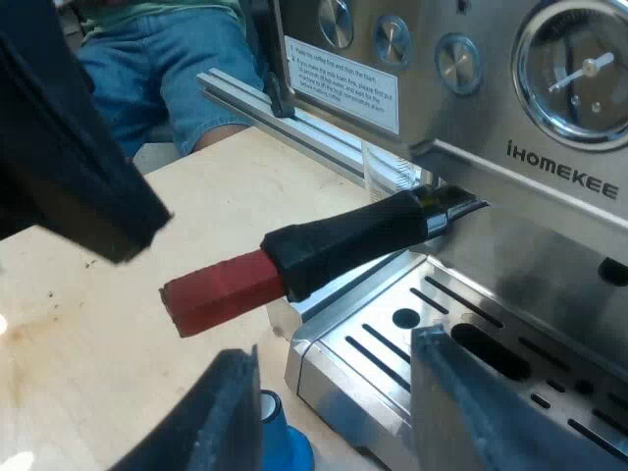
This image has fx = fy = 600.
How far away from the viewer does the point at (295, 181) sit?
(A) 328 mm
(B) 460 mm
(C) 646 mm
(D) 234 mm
C
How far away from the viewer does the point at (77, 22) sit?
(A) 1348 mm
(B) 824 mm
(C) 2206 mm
A
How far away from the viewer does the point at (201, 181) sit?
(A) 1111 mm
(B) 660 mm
B
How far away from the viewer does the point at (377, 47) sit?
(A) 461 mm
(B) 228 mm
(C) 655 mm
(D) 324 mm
B
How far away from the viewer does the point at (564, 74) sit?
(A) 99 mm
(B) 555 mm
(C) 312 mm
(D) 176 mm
D
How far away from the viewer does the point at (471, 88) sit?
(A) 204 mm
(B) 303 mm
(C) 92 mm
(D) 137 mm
A
